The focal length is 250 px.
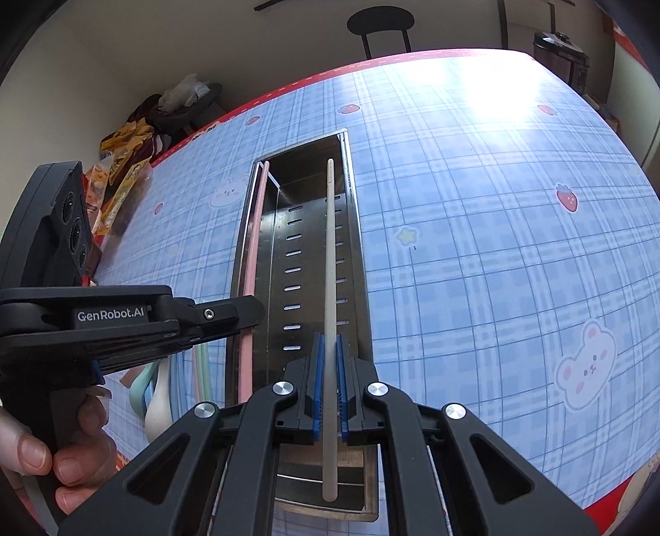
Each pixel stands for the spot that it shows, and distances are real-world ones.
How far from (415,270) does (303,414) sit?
13.1cm

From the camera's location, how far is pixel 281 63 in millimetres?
812

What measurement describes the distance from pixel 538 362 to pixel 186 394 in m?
0.297

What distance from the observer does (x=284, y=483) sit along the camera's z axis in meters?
0.141

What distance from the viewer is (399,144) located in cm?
22.4

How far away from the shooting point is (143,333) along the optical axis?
76mm

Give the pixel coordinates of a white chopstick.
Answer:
[328, 264]

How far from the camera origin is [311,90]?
13.30 inches

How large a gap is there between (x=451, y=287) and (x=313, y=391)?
12.4 cm

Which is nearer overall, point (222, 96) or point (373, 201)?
point (373, 201)

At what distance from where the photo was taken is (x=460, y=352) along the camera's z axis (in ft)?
0.462

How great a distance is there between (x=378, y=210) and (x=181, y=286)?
8.97 inches

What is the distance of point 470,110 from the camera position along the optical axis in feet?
0.697

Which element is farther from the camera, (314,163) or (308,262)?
(314,163)

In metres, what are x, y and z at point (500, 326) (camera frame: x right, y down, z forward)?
(0.113, 0.034, 0.136)

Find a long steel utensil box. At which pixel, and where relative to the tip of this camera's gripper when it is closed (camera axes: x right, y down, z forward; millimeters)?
(354, 230), offset (15, -63, 25)

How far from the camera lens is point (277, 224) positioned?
0.234 m

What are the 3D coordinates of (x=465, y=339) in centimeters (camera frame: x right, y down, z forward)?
(8.8, 4.2, 14.3)

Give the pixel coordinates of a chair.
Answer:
(381, 24)

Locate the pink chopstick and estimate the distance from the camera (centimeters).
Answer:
(253, 264), 18.4 centimeters

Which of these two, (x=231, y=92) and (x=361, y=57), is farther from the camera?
(x=231, y=92)
